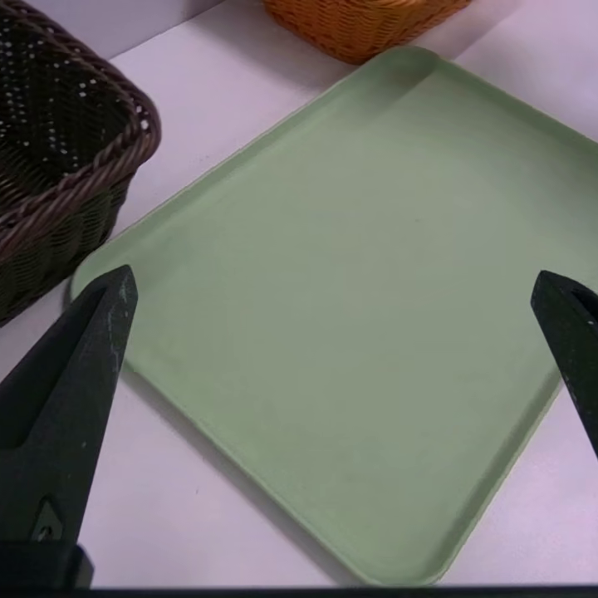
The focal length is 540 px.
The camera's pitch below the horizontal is 57°.
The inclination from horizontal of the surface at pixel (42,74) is 74°.
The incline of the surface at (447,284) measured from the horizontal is 0°.
